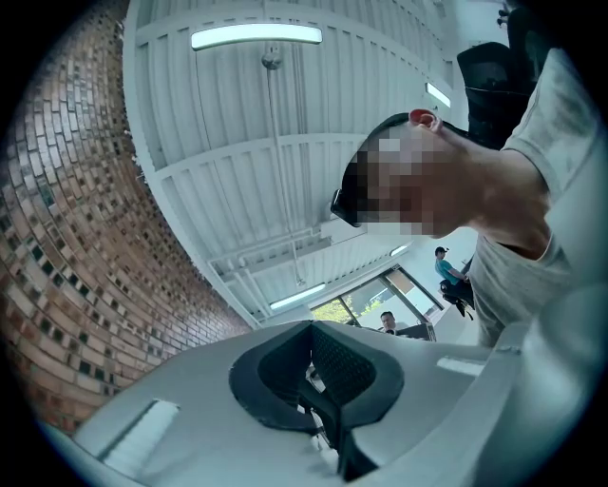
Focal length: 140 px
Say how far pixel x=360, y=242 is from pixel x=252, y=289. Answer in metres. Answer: About 2.54m apart.
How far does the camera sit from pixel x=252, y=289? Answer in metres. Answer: Somewhere near 2.43m.
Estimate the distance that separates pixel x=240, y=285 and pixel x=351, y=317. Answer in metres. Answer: About 2.86m.
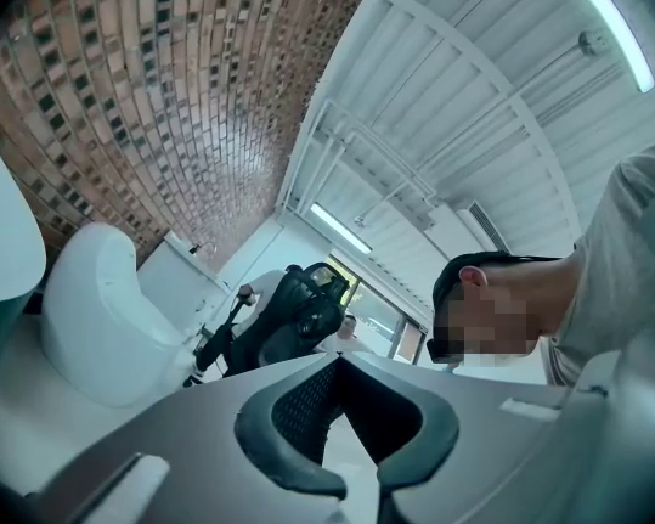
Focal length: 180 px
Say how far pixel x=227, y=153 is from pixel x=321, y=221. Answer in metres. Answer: About 2.54m apart.
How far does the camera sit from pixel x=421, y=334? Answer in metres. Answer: Somewhere near 4.22m.
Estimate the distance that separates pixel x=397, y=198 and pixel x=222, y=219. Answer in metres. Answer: About 2.23m.
